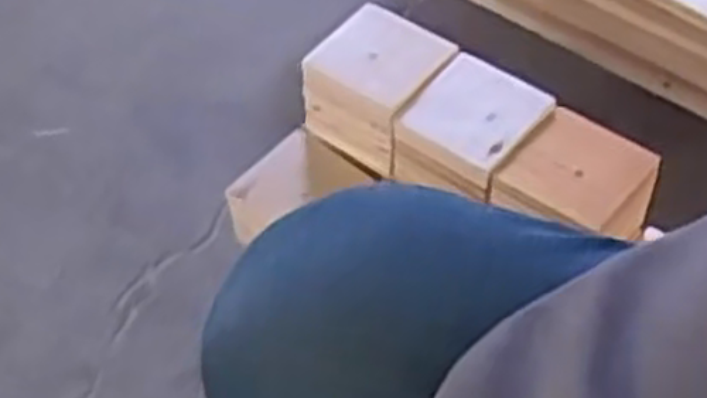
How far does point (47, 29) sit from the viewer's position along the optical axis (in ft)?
4.03

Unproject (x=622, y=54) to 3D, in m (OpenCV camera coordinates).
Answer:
(0.249, -0.133, 0.989)

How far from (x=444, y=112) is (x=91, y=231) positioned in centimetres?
41.5

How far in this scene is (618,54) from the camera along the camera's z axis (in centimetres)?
99.2

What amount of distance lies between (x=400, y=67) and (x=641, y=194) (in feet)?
0.71

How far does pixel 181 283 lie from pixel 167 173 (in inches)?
5.27

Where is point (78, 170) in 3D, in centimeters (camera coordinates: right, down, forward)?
(-28.5, -2.9, 109.6)

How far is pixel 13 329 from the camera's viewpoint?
39.10 inches

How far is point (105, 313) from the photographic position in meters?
1.00

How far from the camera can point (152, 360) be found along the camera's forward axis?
3.154 ft

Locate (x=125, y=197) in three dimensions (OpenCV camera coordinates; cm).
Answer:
(-23.3, -0.1, 107.8)

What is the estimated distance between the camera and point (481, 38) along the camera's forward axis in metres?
1.12

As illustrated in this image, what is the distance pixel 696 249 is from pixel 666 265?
12mm

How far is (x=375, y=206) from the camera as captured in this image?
44.2 centimetres

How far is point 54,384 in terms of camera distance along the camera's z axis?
952 mm

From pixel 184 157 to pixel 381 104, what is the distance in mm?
338

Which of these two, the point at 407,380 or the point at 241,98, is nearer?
the point at 407,380

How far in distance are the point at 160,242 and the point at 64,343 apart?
0.446 ft

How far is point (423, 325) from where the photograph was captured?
1.291 ft
